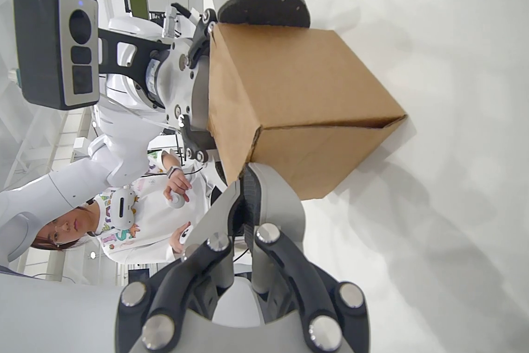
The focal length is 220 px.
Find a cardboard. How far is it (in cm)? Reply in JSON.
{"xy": [294, 103], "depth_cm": 9.7}
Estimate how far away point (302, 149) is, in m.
0.107
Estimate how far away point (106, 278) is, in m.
4.199
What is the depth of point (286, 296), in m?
0.075
